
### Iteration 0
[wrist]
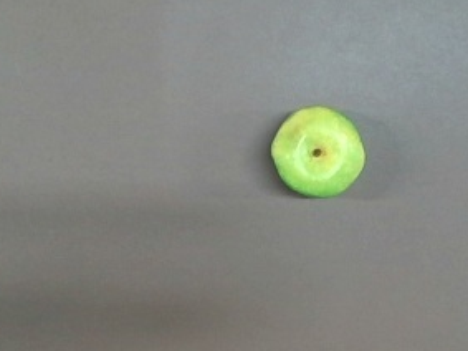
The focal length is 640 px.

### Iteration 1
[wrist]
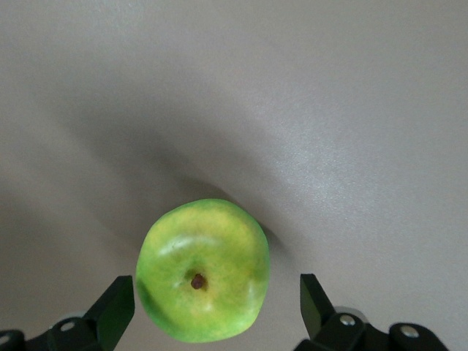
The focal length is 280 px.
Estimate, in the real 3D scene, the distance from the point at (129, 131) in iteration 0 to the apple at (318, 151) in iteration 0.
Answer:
17.9 cm
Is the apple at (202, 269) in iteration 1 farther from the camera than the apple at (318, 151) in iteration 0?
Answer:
No
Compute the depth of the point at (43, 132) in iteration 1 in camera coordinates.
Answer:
20.4 cm
